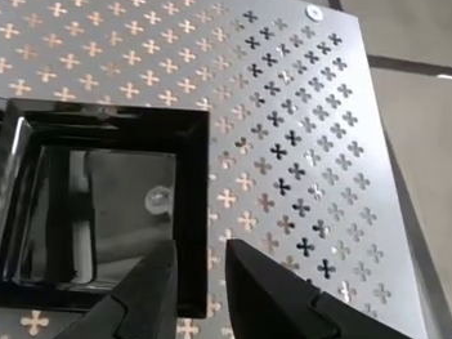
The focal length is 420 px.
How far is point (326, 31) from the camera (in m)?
0.214
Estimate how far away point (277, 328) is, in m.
0.073
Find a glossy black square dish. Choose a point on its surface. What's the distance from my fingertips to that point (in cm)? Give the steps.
Where the fingertips would meet: pixel (211, 264), depth ~ 10.9 cm
Glossy black square dish: pixel (85, 187), depth ~ 13.9 cm
Ahead = object depth - fingertip depth = 13.9 - 10.9 = 3.0 cm
Right of the fingertips ~ -3.9 cm
Down from the fingertips ~ -2.0 cm
Distance = sqrt(ahead**2 + right**2 + down**2) = sqrt(3.0**2 + (-3.9)**2 + (-2.0)**2) = 5.3 cm
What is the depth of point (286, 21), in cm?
20.8
